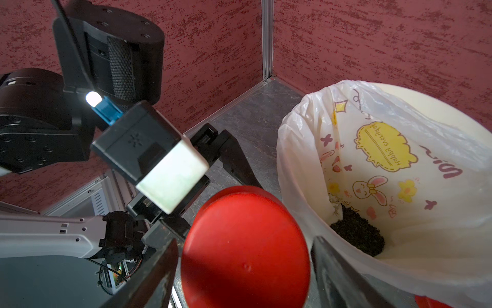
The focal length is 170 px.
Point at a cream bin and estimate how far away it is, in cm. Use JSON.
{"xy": [426, 112], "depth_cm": 25.4}
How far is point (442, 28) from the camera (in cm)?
35.2
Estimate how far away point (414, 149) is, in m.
0.273
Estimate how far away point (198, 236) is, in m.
0.082
